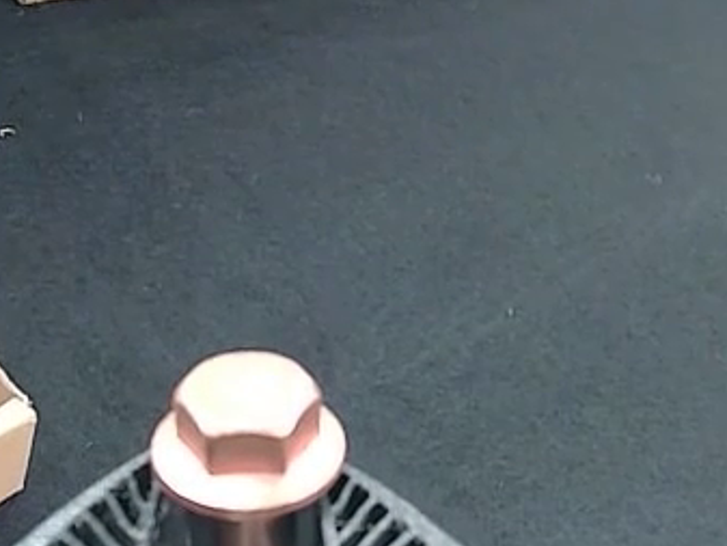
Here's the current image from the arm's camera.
Question: How far is point (719, 294) from me, looking through this camera? Answer in cm.
Answer: Roughly 38.3cm.

Question: How far is the bolt located at (249, 437) from me, looking through this camera? Answer in cm.
Answer: I'd say 10.8cm.

Question: what is distance of point (626, 301) to the camera
Answer in cm.
Answer: Approximately 36.7cm.

Question: What's the z-distance of point (490, 231) from the camera? Answer in cm.
Answer: I'd say 37.4cm.

Question: Point (385, 78) is how far from the camera? Answer in cm.
Answer: Estimated at 42.8cm.

Question: Need to know if point (615, 184) is further from the camera than point (223, 316).
Answer: Yes

Question: Estimate how far the bolt located at (249, 437) lies from point (615, 184) in the physical scene. Answer in cm.
Answer: The distance is about 33.6cm.

Question: Checking: how far is point (238, 292) from my camera right now? Answer in cm.
Answer: Looks like 32.0cm.

